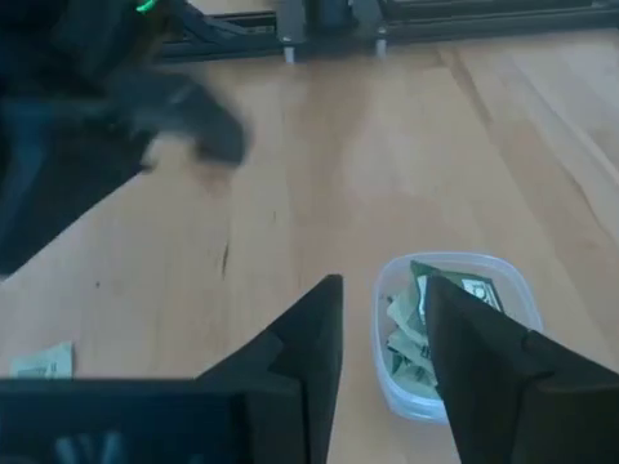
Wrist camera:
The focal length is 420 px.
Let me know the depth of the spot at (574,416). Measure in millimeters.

46 millimeters.

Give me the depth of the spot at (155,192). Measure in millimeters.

360 millimeters.

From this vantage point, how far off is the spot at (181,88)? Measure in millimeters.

153 millimeters.

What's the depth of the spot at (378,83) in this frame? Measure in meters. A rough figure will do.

0.44 meters.

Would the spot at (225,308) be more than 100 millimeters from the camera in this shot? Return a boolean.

True

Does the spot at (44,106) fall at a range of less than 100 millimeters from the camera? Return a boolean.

False

